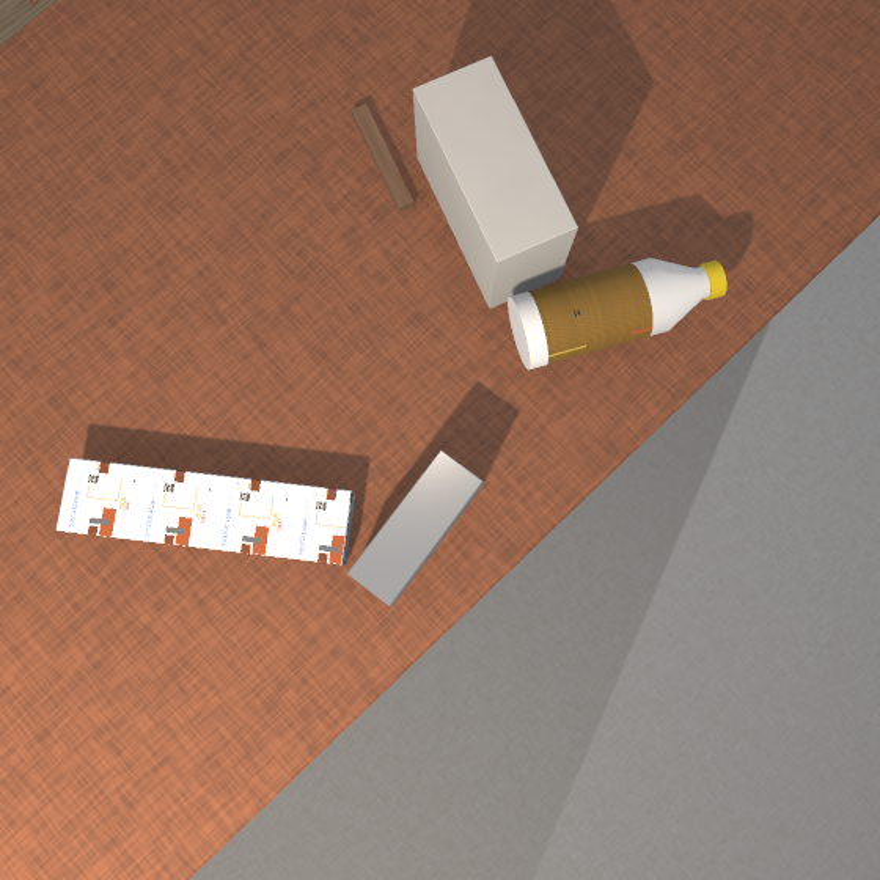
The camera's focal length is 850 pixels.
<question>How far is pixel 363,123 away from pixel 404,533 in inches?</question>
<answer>14.4 inches</answer>
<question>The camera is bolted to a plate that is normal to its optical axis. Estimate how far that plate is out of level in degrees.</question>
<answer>9 deg</answer>
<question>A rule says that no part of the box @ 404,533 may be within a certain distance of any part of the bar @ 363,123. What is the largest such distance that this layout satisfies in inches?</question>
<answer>8.7 inches</answer>
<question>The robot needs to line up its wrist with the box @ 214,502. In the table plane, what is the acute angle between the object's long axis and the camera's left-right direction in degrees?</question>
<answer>7 deg</answer>
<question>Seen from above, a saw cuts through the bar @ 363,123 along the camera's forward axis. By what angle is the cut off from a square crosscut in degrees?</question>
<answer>65 deg</answer>
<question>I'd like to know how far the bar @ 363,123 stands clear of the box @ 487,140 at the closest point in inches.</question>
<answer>0.8 inches</answer>
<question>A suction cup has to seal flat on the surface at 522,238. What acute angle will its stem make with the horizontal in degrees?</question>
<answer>90 deg</answer>
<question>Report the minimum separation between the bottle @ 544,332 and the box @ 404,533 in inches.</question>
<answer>3.9 inches</answer>
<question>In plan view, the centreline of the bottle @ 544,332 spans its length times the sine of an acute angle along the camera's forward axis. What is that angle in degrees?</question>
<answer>16 deg</answer>
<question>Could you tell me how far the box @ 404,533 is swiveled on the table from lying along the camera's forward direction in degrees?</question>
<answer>39 deg</answer>
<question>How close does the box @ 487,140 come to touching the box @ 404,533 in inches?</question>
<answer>5.3 inches</answer>
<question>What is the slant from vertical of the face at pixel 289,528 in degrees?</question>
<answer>90 deg</answer>
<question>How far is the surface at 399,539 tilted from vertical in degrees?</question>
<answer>90 deg</answer>
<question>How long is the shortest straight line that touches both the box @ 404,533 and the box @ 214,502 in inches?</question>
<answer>0.4 inches</answer>
